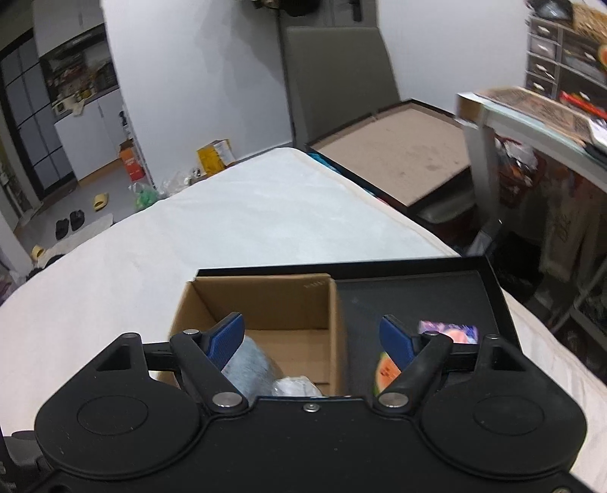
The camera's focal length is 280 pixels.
the camera and the surface at (232, 139) more than 2.5 m apart?
No.
How far does the surface at (203, 309) lie from the point of view of this shot? (Unit: m)
Roughly 0.293 m.
What's the depth of the surface at (109, 302) in this frame? (Unit: m)
Roughly 0.400 m.
i need the depth for the surface at (354, 474)
(Unit: m)
Roughly 0.036 m.
In this photo, does the surface at (377, 57) lie less than 1.7 m from the point the shot was taken from?
Yes.
Next: depth of the surface at (299, 118) minus depth of the surface at (250, 168). (Unit: m)
Roughly 0.888 m.
Could you tell me how far apart the surface at (109, 302) and the surface at (232, 139) really are? (Unit: m)
Roughly 1.309 m.
